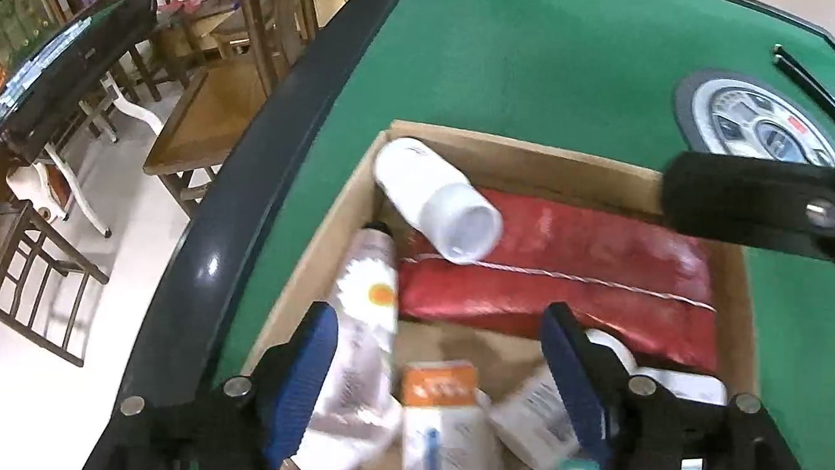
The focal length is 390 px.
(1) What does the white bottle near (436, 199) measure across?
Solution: 3.2 centimetres
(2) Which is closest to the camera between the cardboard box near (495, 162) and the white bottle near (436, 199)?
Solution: the white bottle
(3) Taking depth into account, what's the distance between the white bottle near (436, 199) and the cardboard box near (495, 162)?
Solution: 6.3 centimetres
